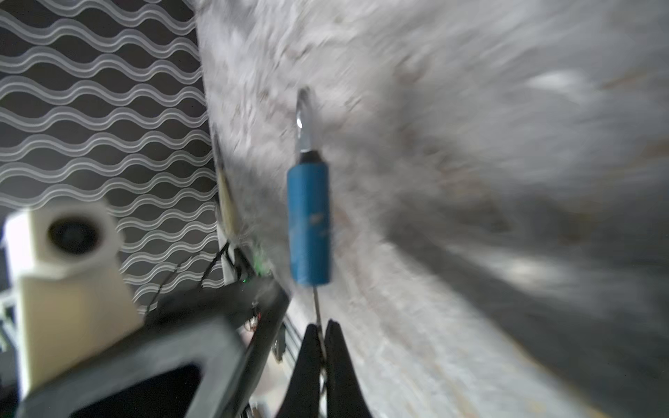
Of the two, the surface at 159,106 and the surface at 302,386, which is closest to the camera?
Answer:
The surface at 302,386.
What distance separates the surface at 102,64 from the camera?
Answer:
Roughly 41 centimetres.
How far is the surface at 102,64 away from the surface at 159,106?
Answer:
Roughly 10 centimetres.
In terms of depth, which comes first from the camera: the surface at 523,94 or the surface at 413,334?
Answer:
The surface at 523,94.
How far is the surface at 412,240 away from the surface at 302,386?
Answer:
Roughly 8 centimetres.
What's the z-distance of the surface at 412,240 from the camera?
Answer:
Roughly 11 centimetres.
